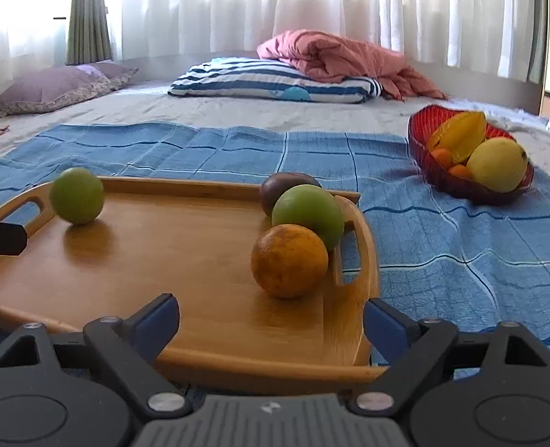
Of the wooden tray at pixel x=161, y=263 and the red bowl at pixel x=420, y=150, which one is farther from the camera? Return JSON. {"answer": "red bowl"}
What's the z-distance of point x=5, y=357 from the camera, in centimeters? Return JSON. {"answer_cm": 6.4}
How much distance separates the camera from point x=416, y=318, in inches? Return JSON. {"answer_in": 9.4}
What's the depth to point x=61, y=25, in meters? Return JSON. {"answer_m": 1.376}
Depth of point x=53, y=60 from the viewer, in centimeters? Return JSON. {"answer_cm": 136.8}
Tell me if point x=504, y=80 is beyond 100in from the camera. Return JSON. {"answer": false}
